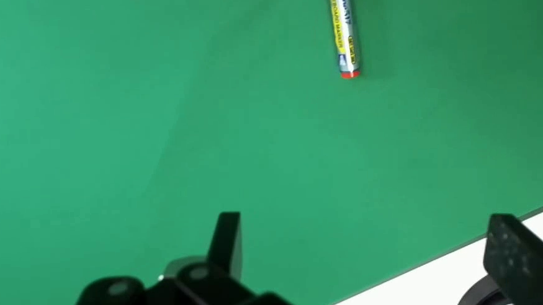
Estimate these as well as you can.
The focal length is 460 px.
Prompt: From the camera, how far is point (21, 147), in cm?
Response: I'd say 47 cm.

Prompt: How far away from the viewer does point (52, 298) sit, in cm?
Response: Point (52, 298) sits about 58 cm away.

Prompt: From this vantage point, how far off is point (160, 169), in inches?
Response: It's 19 in away.

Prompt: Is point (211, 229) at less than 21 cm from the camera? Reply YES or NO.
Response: NO.

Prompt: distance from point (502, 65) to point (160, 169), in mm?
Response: My estimate is 349 mm.

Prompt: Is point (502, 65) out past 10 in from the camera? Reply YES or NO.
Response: YES.

